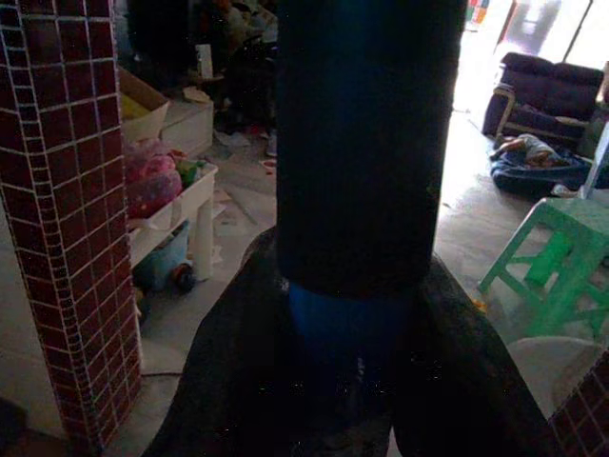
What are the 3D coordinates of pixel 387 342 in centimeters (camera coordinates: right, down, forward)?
(1.4, 1.9, 6.3)

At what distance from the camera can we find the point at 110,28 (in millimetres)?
526

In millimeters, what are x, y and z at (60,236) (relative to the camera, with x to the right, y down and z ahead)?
(-329, 16, 521)

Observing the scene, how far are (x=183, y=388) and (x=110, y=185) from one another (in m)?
0.63

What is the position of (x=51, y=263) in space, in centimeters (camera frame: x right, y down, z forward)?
(-34.4, 5.2, 52.5)

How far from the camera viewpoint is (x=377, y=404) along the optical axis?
0.07 metres

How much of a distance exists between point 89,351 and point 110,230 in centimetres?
21.2

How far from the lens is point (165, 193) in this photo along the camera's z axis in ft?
2.94

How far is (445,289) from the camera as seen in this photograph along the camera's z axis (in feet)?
0.22

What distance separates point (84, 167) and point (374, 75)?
574 mm

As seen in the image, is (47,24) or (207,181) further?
(207,181)

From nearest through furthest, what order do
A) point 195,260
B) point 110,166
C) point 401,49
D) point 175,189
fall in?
point 401,49, point 110,166, point 175,189, point 195,260

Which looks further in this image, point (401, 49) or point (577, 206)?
point (577, 206)

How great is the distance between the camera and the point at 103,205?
1.970 feet

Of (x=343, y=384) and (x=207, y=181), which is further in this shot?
(x=207, y=181)

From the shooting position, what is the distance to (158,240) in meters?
0.90

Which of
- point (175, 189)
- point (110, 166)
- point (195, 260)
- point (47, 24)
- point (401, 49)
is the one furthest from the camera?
point (195, 260)

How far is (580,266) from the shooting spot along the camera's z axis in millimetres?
1131

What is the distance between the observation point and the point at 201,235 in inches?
46.67

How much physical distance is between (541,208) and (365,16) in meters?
1.43

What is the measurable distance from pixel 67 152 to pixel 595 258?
130.8 cm

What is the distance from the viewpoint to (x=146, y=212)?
0.87 meters
